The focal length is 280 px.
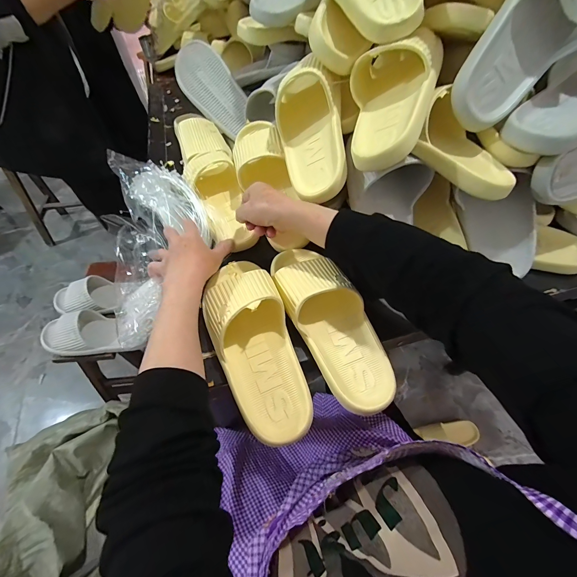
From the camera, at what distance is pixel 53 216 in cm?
186.2

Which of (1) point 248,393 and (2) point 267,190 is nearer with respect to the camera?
(1) point 248,393

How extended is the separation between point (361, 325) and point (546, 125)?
12.94 inches

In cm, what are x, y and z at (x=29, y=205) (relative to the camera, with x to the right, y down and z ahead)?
(-146.8, -47.2, 160.6)

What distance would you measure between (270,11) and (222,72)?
0.167 m

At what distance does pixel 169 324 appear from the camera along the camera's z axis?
312 mm

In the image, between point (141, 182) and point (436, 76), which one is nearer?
point (436, 76)

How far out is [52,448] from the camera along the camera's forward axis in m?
0.862

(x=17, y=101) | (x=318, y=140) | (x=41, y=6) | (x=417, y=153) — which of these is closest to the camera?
(x=417, y=153)

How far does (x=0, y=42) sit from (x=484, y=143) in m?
0.958

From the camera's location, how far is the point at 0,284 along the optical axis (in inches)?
61.10

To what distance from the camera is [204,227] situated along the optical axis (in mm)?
477

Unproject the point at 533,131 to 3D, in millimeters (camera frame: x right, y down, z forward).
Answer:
(295, -190, 342)

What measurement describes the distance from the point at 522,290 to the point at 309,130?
35.4 centimetres

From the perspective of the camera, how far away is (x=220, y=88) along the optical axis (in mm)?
631

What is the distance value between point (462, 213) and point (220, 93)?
0.560m

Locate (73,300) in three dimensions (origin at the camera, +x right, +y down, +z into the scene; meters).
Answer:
(-0.622, 0.033, 0.818)

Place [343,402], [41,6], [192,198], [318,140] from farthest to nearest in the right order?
1. [41,6]
2. [192,198]
3. [318,140]
4. [343,402]

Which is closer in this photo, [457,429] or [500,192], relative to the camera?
[500,192]

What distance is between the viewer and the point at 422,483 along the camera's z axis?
24.0 cm

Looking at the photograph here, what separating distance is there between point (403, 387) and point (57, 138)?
4.990ft

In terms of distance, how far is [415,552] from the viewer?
19.8cm

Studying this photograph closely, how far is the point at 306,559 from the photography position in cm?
23.0
